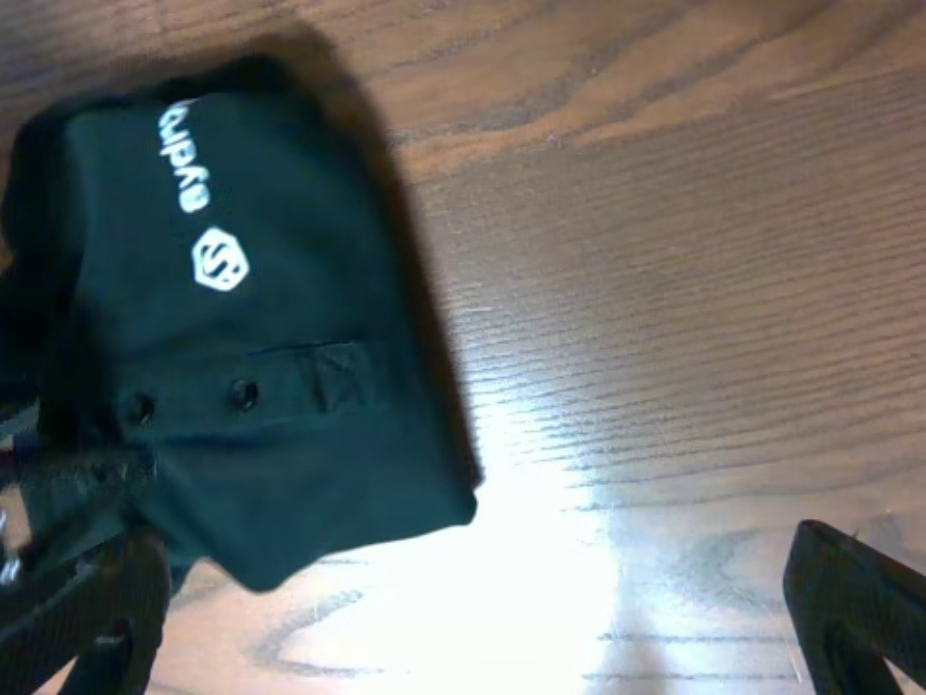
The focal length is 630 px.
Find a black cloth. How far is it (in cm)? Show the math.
Position in the image: (257, 375)
Opposite edges: (34, 390), (404, 266)
Span in the image = √((404 - 34)² + (390 - 266)²) = 390 px
Physical span ≈ 16.5 cm
Depth = focal length · physical span / span in the image = 630 · 16.5 / 390 = 26.7 cm
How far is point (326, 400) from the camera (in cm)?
24.9
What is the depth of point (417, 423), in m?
0.266
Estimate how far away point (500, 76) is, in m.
0.259
